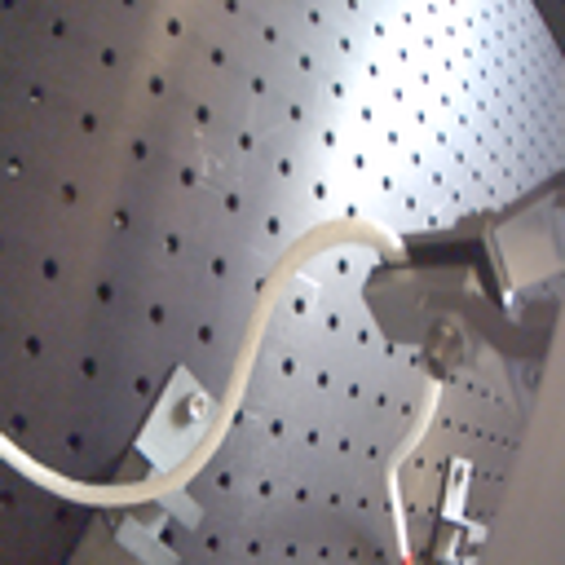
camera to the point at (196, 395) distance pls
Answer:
20 cm
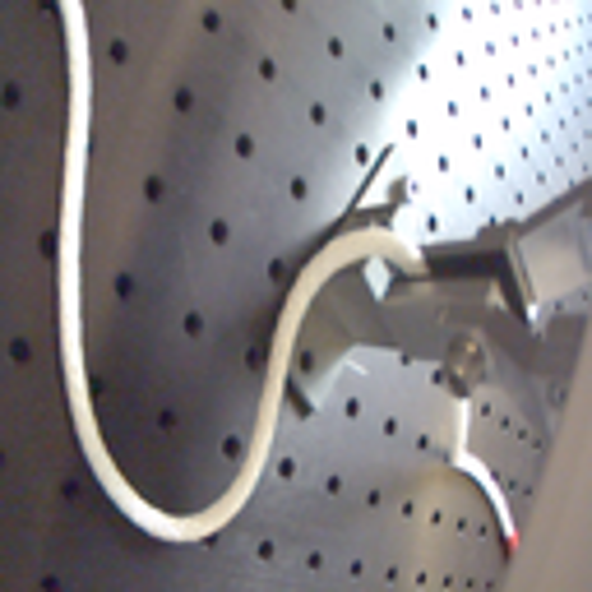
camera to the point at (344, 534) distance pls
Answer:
19 cm
